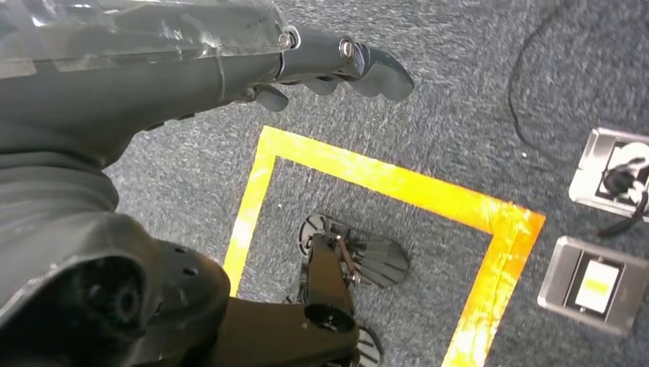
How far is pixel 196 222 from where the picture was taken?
878 mm

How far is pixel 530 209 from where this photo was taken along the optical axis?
0.53m

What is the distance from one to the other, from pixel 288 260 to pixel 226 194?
0.773 feet

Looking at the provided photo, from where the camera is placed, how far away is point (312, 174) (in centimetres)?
71.6

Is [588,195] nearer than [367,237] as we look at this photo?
Yes

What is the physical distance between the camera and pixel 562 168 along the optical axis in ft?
1.69

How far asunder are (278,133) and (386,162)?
264 millimetres

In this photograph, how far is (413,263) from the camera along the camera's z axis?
611 millimetres

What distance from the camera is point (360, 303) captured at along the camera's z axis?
2.153 feet

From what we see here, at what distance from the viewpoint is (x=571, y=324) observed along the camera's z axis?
504 millimetres

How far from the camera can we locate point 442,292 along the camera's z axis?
587mm

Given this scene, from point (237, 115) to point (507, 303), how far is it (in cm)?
69.2

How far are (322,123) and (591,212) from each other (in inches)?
19.46

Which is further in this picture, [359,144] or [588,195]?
[359,144]

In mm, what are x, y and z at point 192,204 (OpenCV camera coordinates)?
(-357, 64, 885)

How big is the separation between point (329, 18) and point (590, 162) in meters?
0.55

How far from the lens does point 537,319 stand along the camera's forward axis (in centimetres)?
52.3

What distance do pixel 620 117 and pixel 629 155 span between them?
59 millimetres

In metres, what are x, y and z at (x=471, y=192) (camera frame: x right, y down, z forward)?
(0.253, 0.020, 0.572)

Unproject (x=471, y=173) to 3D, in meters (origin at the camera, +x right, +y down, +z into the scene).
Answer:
(0.255, -0.013, 0.573)
